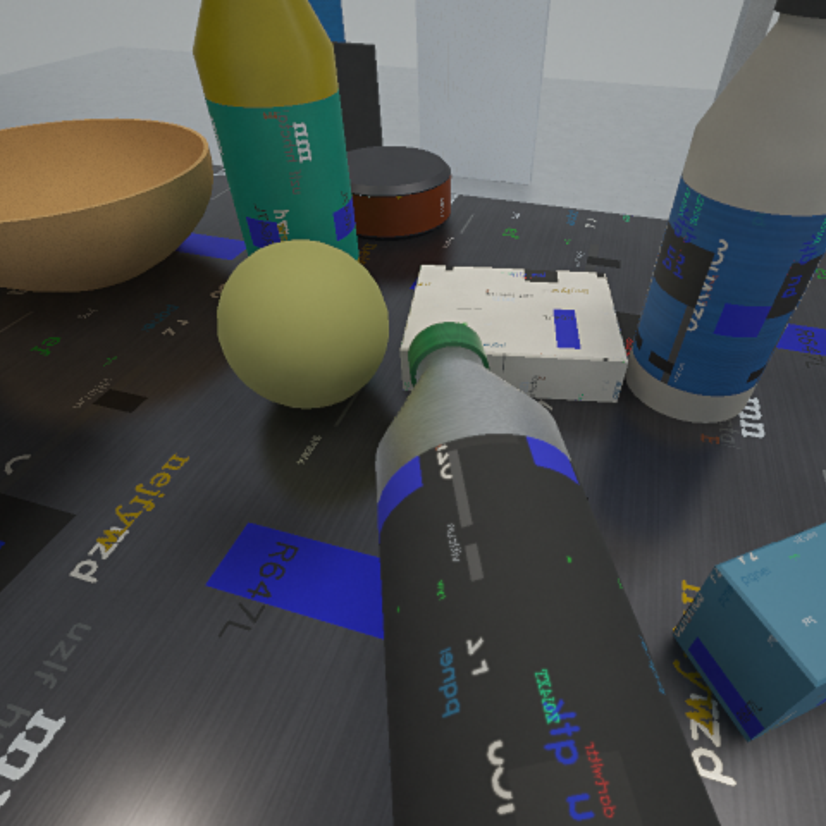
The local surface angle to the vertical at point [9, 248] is 11°.
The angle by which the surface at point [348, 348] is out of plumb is 12°.
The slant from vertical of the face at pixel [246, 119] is 0°.
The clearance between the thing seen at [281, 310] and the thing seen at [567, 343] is 0.2 inches.
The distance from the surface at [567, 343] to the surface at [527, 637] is 5.9 inches.
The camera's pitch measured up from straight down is 47°.
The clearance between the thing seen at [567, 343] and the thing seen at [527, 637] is 0.3 inches.
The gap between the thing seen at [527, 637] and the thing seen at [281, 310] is 0.5 inches.
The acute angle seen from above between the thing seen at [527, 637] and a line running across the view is 85°.
